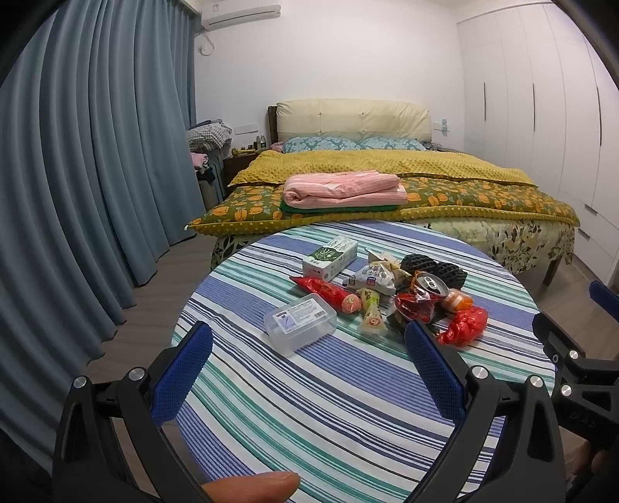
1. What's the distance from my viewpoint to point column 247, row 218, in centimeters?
About 62.3 centimeters.
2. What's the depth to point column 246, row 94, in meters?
Its depth is about 2.036 meters.
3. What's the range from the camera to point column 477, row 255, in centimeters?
Somewhere near 46.9 centimeters.
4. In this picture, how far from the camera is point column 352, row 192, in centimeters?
Somewhere near 61.1 centimeters.
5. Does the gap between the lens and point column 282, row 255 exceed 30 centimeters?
yes
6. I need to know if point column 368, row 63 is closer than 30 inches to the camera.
no
